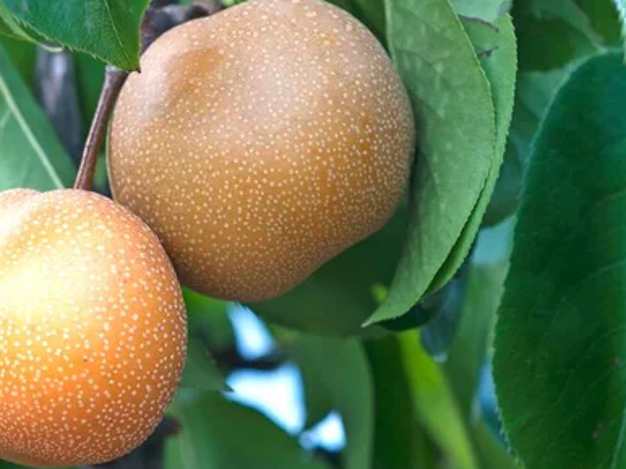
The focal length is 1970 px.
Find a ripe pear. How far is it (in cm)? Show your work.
Location: (261, 145)
Edges: (158, 236), (378, 44)
Span in the image = sqrt((378 - 158)^2 + (236 - 44)^2) = 292 px
Real span ≈ 7.7 cm
Distance = focal length * real span / span in the image = 1970 * 7.7 / 292 = 51.9 cm
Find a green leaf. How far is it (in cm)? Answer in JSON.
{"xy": [437, 133], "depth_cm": 53.7}
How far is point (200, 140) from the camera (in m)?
0.517
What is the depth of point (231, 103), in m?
0.517
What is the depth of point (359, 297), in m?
0.636
